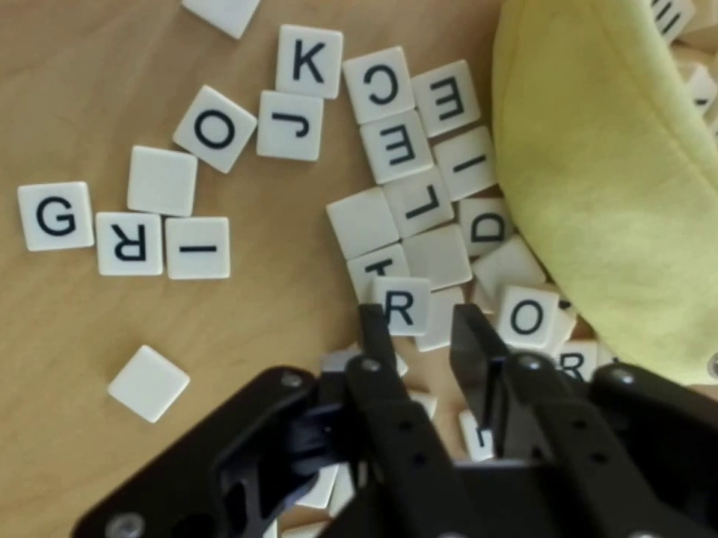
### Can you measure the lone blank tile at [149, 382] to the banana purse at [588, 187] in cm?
14.3

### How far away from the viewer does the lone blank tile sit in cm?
17.6

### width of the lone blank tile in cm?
1.9

